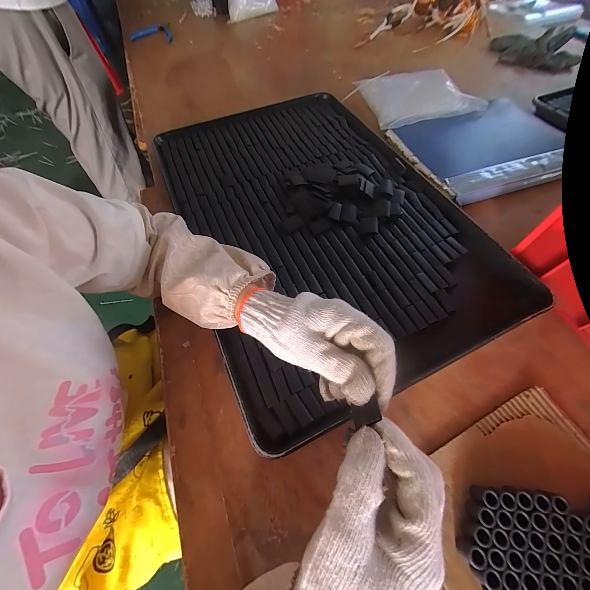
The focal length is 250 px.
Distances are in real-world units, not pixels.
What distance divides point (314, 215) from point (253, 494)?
351 millimetres

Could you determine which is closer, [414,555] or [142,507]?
[414,555]

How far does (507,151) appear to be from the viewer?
1.596 feet

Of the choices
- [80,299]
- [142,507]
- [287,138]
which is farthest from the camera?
[287,138]

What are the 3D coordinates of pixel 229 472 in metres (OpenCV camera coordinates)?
(-0.066, 0.178, 0.252)

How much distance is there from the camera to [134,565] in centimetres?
30.3

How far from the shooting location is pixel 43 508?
191 mm

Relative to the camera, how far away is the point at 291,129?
51.5 centimetres

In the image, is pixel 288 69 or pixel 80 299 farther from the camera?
pixel 288 69

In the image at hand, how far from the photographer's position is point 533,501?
21.7 centimetres

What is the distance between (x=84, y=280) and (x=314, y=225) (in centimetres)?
28.3

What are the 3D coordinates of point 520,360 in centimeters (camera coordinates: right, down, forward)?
(26.5, 7.7, 29.5)

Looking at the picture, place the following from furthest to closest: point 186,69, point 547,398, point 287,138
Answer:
point 186,69, point 287,138, point 547,398

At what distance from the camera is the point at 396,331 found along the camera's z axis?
11.98 inches

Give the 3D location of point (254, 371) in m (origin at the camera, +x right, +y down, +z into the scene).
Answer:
(-0.046, 0.087, 0.285)

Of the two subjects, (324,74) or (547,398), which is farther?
(324,74)

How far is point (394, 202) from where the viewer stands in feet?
1.29

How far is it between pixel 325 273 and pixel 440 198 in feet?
0.78

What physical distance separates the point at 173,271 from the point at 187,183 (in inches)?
9.83

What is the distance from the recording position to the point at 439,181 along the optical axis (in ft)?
1.38

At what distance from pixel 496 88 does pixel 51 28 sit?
1.12 meters

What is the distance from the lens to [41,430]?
0.19 metres

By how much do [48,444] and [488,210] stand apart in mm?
613
